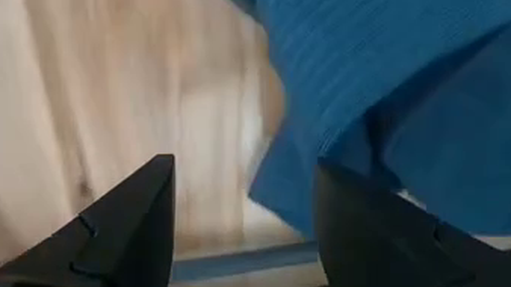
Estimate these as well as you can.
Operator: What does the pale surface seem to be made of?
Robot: Light wood
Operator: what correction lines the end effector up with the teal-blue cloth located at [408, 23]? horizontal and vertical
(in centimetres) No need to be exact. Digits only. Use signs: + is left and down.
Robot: -5, -3
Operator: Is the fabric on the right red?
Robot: No, the fabric on the right is blue.
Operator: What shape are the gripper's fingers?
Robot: Angular and tapered
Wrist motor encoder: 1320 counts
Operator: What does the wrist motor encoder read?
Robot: The wrist motor encoder reads 1320 counts.
